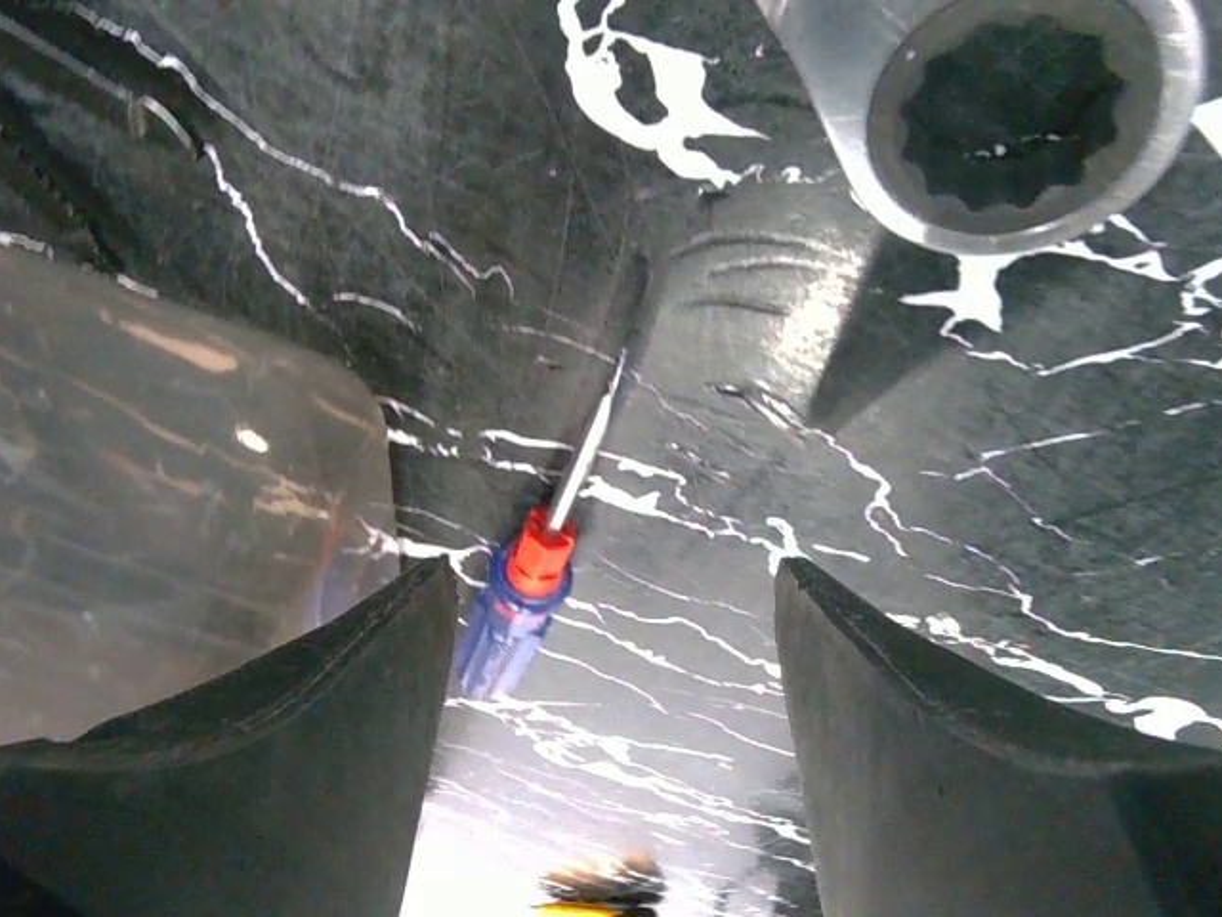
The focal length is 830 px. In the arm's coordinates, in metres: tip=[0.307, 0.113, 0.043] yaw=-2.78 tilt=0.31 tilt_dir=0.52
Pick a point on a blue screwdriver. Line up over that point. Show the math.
Blue screwdriver: pixel (529, 564)
Going straight down, the gripper lands at: (626, 443)
Gap right in the image ~ -0.018 m
Gap up in the image ~ -0.031 m
Image right, in the arm's axes = (cos(yaw), sin(yaw)) = (cos(-2.78), sin(-2.78)) = (-0.935, -0.354)
Image up, in the arm's axes = (-sin(yaw), cos(yaw)) = (0.354, -0.935)
Move = gap right * image right + gap up * image up = -0.018 * (-0.935, -0.354) + (-0.031) * (0.354, -0.935) = (0.006, 0.035) m
Target = tip + move = (0.307, 0.113) + (0.006, 0.035) = (0.313, 0.148) m
Distance to move = sqrt(0.006**2 + 0.035**2) = 0.036 m
Lined up to begin with (within 0.02 m)? 0.036 >= 0.02, so no
